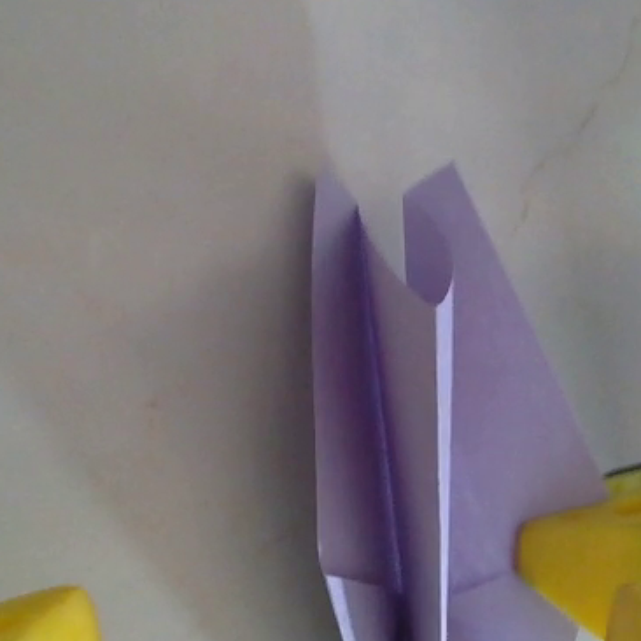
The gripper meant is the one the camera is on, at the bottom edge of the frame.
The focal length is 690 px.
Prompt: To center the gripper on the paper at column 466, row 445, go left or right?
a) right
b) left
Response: a

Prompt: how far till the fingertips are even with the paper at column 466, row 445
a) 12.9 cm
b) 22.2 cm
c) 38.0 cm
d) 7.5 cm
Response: d

